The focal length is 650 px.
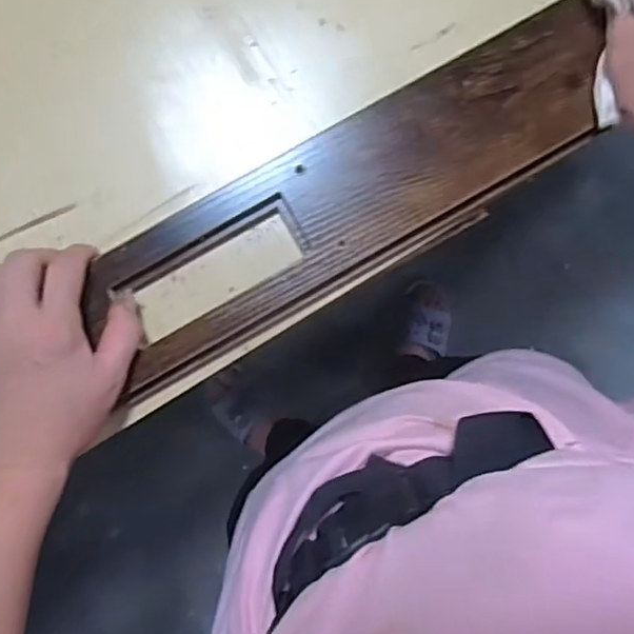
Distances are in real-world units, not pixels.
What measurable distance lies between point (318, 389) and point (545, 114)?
0.865 metres

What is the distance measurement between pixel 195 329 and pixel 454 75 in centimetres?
23.8

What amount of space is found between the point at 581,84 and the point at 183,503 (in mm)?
1103

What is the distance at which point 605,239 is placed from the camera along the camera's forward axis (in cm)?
130.0

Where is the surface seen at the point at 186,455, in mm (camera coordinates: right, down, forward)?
(-256, 263, 1294)

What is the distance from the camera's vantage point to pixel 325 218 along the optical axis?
419 mm

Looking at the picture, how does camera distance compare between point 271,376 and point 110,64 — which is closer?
point 110,64

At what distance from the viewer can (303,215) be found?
0.420 metres

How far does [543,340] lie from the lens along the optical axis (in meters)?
1.349

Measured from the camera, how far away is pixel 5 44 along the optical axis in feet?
1.371

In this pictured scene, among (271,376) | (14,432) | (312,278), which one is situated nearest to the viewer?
(14,432)

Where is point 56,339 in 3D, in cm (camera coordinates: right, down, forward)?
(-15.0, 1.1, 37.2)

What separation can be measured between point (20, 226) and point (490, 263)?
107.7 centimetres

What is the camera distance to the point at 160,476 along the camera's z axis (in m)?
1.295

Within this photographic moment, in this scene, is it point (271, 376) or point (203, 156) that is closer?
point (203, 156)

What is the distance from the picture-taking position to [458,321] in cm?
136.5

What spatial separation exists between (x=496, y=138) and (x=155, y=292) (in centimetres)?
25.0

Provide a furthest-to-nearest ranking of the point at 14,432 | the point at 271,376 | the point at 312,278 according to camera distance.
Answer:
1. the point at 271,376
2. the point at 312,278
3. the point at 14,432

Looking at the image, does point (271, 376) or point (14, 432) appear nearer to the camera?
point (14, 432)

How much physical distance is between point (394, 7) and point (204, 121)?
15.5cm

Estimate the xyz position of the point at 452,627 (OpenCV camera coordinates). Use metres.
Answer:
(0.044, 0.101, 0.228)

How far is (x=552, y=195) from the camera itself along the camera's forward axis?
1299mm

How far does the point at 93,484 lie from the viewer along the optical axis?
128.3 cm
